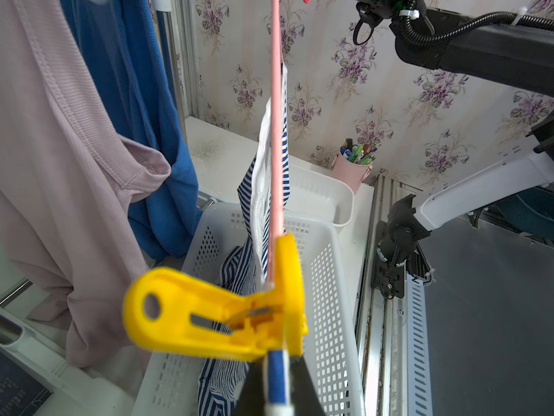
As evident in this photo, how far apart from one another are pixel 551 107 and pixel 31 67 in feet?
2.964

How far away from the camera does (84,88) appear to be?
15.1 cm

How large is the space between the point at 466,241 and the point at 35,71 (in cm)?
86.8

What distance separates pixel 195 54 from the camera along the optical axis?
2.603 feet

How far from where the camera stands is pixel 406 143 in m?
0.714

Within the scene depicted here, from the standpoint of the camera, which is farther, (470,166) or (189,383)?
(470,166)

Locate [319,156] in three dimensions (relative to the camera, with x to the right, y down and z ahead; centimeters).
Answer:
(15.6, -17.8, 85.1)

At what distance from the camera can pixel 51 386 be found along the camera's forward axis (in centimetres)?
32.9

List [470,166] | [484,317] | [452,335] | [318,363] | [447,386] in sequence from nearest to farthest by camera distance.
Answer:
1. [318,363]
2. [447,386]
3. [452,335]
4. [484,317]
5. [470,166]

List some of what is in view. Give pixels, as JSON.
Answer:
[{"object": "pink hanger", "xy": [274, 144]}]

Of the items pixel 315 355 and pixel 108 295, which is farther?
pixel 315 355

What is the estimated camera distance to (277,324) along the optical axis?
67 mm

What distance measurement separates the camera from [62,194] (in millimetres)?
197

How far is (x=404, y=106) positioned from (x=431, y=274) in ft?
1.418

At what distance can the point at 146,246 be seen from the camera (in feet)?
1.343

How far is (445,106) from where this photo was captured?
623mm

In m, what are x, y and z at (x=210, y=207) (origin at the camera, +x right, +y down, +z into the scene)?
(-0.128, -0.001, 0.452)

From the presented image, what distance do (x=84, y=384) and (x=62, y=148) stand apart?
0.305 meters
